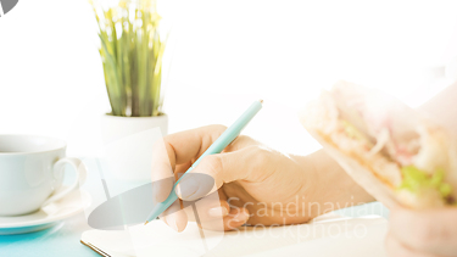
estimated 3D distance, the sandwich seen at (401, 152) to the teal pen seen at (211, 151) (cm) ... 18.8
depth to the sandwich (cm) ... 30.3
